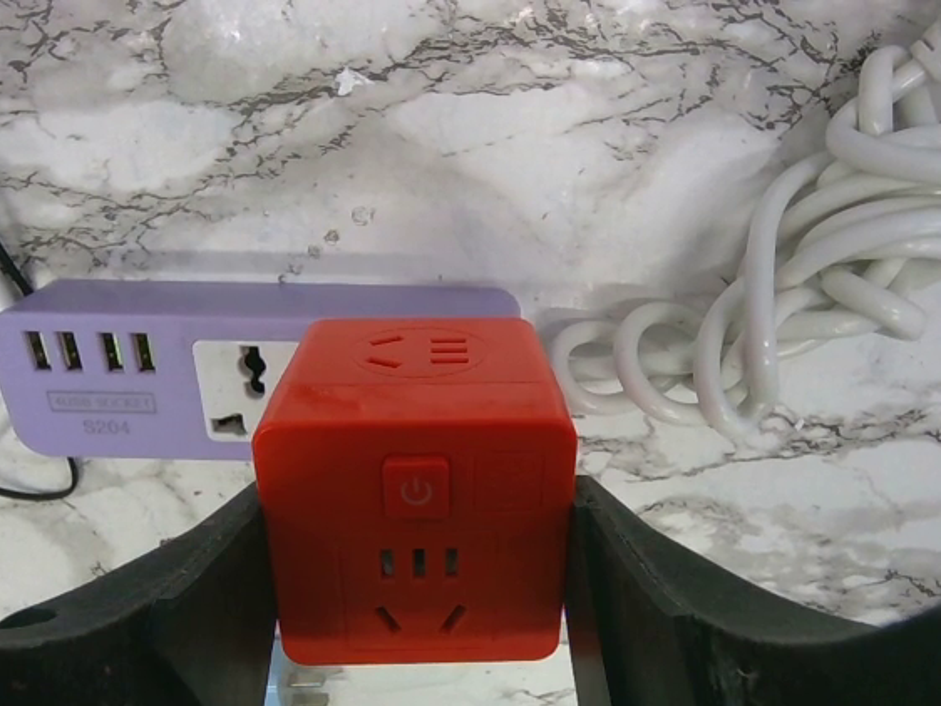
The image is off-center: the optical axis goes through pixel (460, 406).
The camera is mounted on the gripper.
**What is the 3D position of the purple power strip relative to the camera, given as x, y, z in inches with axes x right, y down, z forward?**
-4.7, 0.0, 7.9

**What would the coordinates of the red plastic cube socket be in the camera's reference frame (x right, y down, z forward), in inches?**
-0.3, 0.3, 4.6

